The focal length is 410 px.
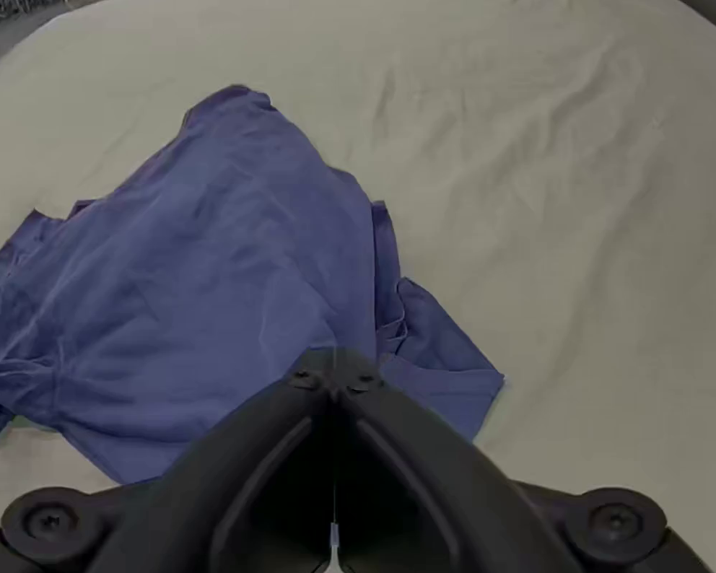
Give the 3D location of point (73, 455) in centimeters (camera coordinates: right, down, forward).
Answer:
(-17.7, 12.2, 21.6)

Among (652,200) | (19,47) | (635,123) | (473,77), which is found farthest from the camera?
(19,47)

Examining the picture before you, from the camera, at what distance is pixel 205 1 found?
763 millimetres

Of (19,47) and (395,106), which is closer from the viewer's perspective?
(395,106)

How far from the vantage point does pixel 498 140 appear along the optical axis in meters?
0.377

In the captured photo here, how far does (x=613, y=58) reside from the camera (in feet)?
1.507

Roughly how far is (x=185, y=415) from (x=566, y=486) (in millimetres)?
215

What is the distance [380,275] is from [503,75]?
1.110ft

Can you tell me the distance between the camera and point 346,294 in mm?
212

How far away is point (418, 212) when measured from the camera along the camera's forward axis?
335 mm

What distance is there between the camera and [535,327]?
272 millimetres

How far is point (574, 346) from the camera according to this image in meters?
0.260

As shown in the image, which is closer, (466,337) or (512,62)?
(466,337)

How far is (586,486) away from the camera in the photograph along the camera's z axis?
0.693ft

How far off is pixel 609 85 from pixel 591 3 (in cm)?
35.2

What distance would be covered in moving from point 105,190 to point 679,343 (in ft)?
1.818

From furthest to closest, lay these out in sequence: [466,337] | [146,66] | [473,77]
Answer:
[146,66] > [473,77] > [466,337]

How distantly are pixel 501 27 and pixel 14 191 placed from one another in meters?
0.766

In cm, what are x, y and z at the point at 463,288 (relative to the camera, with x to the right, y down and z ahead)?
(7.6, 0.3, 29.4)

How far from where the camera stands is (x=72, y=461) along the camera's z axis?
0.757 feet

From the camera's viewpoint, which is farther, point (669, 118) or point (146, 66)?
point (146, 66)

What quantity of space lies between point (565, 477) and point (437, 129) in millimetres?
334

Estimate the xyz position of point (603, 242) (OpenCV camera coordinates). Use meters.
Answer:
(0.202, -0.026, 0.301)
